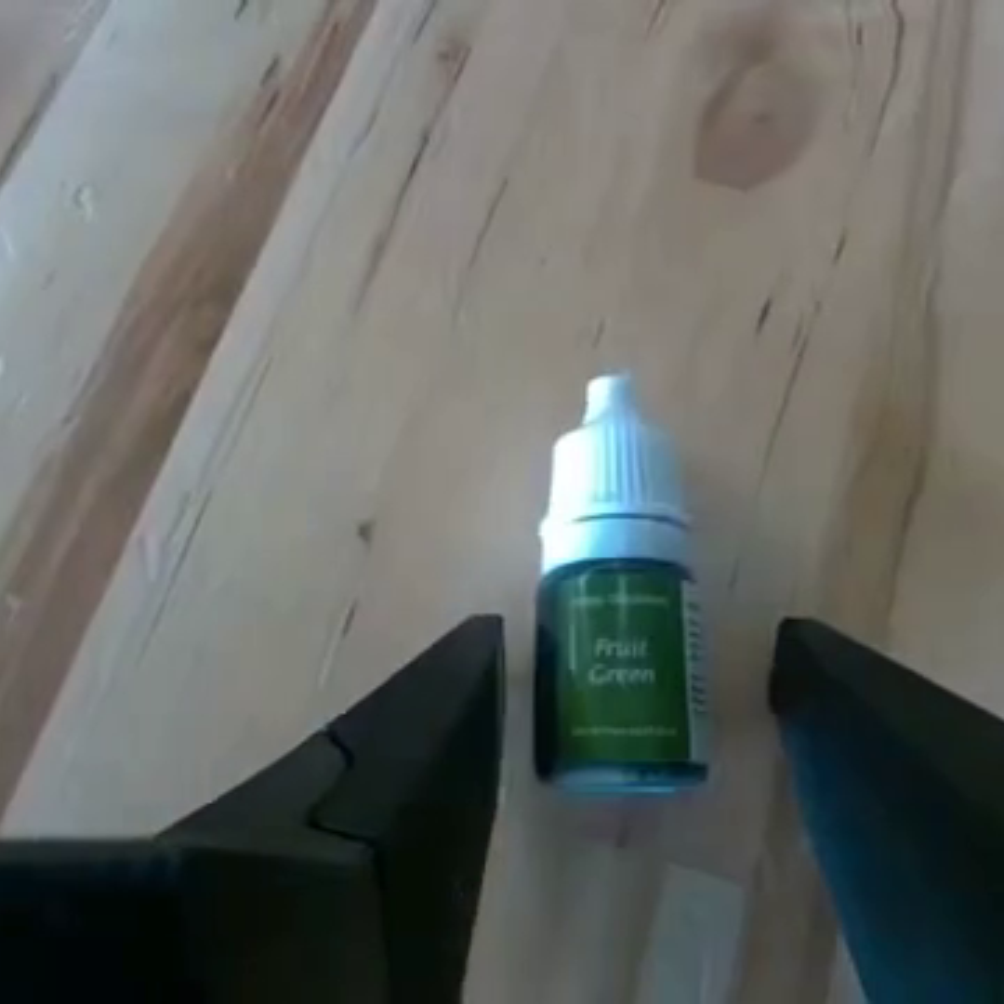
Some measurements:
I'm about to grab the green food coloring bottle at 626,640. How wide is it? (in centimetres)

1.7 cm

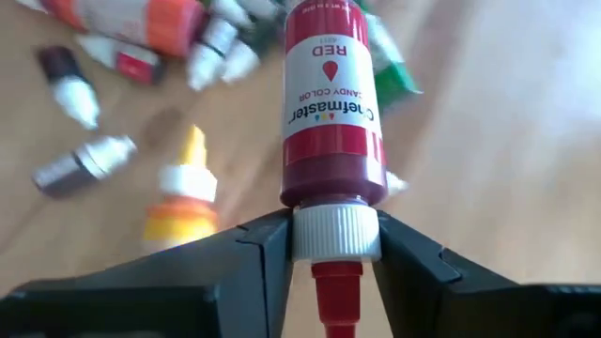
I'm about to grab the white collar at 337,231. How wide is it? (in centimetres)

1.5 cm

